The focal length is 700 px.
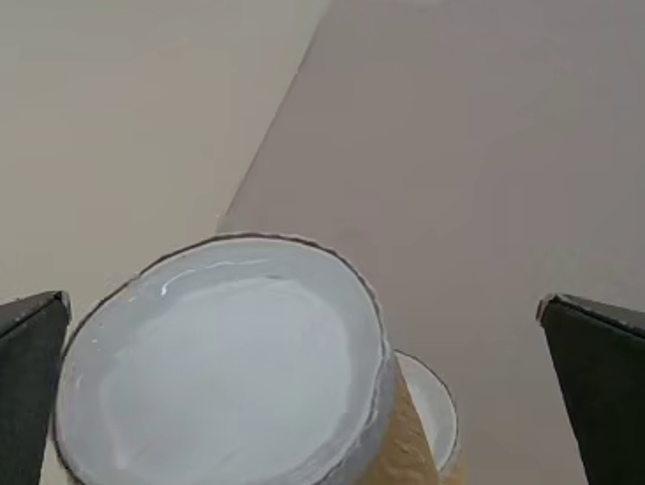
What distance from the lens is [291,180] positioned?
414 millimetres

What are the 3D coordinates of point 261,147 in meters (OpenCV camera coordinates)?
(-0.039, -0.060, 0.442)

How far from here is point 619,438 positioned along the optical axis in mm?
86

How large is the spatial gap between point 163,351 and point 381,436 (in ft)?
0.121

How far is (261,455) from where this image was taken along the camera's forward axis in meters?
0.089

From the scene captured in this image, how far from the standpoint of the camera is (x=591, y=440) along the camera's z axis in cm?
9.3

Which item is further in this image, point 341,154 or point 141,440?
point 341,154

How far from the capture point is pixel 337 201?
39.8 centimetres

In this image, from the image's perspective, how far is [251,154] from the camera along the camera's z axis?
0.435 meters

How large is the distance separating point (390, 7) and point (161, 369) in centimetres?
51.7

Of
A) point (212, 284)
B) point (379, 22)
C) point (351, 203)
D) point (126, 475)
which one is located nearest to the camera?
point (126, 475)

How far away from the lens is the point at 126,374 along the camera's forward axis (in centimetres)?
10.5

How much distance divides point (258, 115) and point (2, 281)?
200 mm

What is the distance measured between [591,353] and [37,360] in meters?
0.071

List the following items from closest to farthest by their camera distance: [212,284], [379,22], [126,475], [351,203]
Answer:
1. [126,475]
2. [212,284]
3. [351,203]
4. [379,22]

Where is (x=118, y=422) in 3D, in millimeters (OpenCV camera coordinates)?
(-30, 26, 98)

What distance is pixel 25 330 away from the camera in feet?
0.263

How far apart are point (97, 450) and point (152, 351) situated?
0.018m

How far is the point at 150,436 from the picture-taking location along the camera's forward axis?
0.313 ft

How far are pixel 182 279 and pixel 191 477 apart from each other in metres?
0.038

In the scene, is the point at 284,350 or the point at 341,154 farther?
the point at 341,154

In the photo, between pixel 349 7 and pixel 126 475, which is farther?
pixel 349 7

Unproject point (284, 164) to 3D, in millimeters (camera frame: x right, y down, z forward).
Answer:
(-24, -47, 426)
